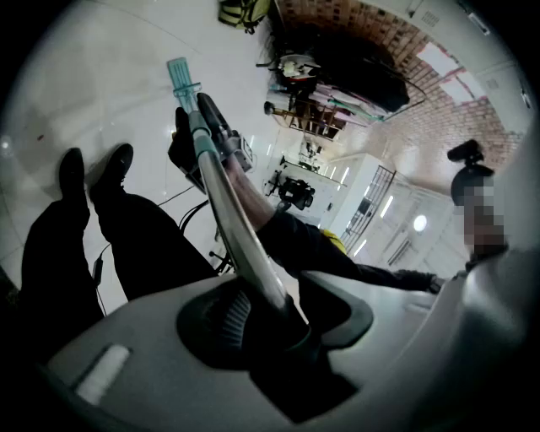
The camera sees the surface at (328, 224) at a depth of 4.22 m.
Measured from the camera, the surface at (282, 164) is 3.04 m away.
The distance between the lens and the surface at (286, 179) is 2.91 m.
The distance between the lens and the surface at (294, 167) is 3.05 m.
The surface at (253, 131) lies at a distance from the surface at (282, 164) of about 1.80 m.
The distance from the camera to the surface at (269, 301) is 0.07 m.
